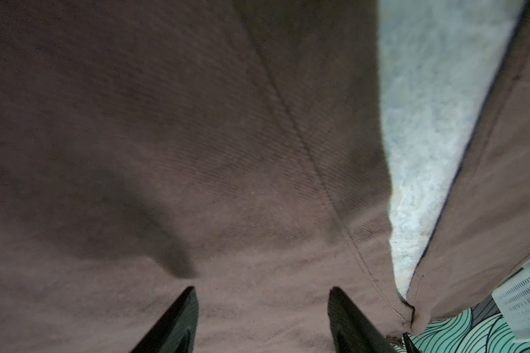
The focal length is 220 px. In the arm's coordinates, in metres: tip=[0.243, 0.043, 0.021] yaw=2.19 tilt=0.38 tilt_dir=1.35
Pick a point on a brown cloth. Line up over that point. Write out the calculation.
Brown cloth: pixel (172, 147)
Going straight down, the gripper lands at: (252, 261)
Offset right in the image ≈ -0.020 m
Offset up in the image ≈ 0.068 m
Image right, in the arm's axes = (cos(yaw), sin(yaw)) = (cos(2.19), sin(2.19)) = (-0.580, 0.814)
Image up, in the arm's axes = (-sin(yaw), cos(yaw)) = (-0.814, -0.580)
Move = offset right * image right + offset up * image up = -0.020 * (-0.580, 0.814) + 0.068 * (-0.814, -0.580) = (-0.044, -0.056) m
New position = tip + move = (0.243, 0.043) + (-0.044, -0.056) = (0.199, -0.013) m
Length of the move = sqrt((-0.044)^2 + (-0.056)^2) = 0.071 m
Lined up to begin with (within 0.02 m)? 0.071 >= 0.02, so no
